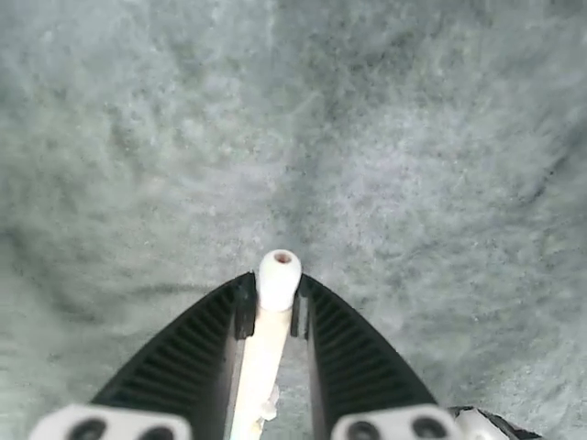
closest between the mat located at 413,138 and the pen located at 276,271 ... The pen
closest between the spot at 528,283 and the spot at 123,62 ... The spot at 123,62
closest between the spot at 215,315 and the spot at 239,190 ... The spot at 215,315
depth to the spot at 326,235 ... 0.185 m
